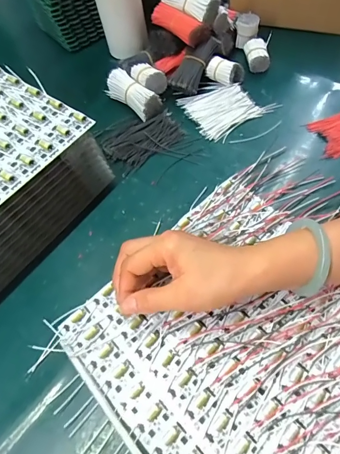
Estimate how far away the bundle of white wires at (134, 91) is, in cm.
49.2
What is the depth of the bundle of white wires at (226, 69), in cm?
51.4
